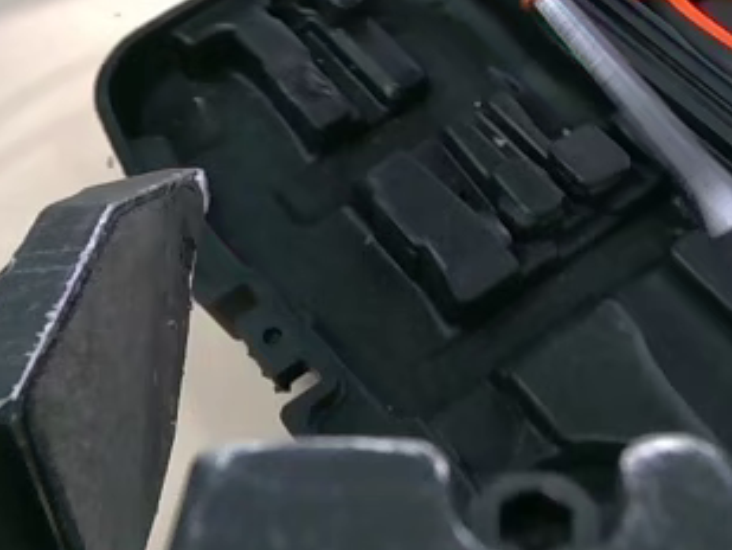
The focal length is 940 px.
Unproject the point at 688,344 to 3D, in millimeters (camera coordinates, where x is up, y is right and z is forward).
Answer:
(-17, 80, 232)

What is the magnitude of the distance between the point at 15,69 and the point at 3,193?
0.055m

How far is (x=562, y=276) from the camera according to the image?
0.251 m

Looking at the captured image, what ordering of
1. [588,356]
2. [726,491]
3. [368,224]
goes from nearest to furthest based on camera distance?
[726,491], [588,356], [368,224]

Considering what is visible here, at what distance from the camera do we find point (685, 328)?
0.235 metres

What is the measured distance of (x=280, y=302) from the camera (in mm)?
243

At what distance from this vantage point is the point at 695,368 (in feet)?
0.750

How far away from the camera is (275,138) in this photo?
0.287 meters

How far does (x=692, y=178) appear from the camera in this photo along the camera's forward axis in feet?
0.827

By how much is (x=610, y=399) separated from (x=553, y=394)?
0.013 m

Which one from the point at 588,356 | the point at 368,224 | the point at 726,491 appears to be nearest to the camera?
the point at 726,491

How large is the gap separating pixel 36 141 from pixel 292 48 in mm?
92

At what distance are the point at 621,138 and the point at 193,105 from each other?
0.131m

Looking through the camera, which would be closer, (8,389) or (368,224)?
(8,389)

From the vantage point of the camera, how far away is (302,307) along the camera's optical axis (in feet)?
0.814

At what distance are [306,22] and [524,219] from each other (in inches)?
4.20

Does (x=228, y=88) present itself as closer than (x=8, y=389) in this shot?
No

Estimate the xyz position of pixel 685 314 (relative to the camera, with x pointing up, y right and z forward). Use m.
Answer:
(-0.010, 0.081, 0.237)

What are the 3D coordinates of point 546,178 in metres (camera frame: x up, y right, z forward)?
(0.027, 0.050, 0.260)

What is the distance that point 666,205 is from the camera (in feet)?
0.850

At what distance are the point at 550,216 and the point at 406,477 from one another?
0.206m

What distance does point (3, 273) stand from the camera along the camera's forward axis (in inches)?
2.81

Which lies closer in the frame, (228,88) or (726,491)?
(726,491)
